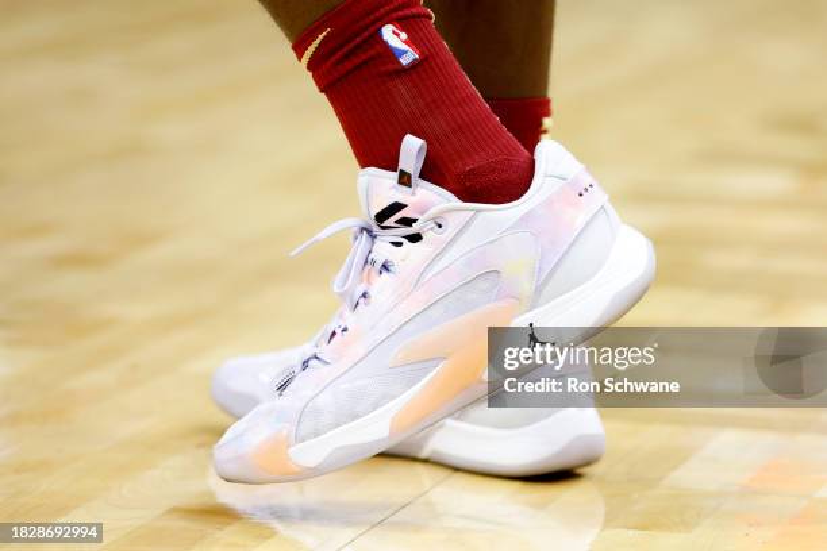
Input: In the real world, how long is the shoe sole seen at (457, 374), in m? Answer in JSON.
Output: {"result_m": 0.30}
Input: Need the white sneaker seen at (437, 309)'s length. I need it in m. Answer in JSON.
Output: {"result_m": 0.31}
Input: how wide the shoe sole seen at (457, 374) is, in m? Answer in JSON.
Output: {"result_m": 0.11}
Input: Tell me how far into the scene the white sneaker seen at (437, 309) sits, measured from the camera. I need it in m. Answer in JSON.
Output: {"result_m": 1.43}
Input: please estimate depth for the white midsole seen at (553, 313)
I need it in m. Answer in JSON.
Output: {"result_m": 1.43}
